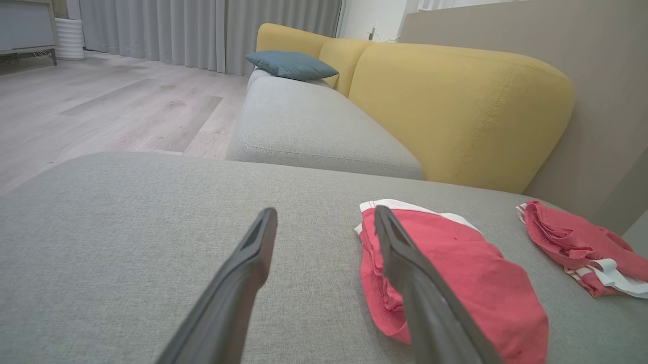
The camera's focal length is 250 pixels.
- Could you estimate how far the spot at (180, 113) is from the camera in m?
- 1.63 metres
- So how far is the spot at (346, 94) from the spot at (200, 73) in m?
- 2.27 metres
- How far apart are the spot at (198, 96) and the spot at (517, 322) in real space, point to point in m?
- 2.44 metres
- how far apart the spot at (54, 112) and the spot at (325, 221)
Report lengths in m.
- 1.79 metres
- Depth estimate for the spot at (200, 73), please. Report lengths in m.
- 2.98 metres
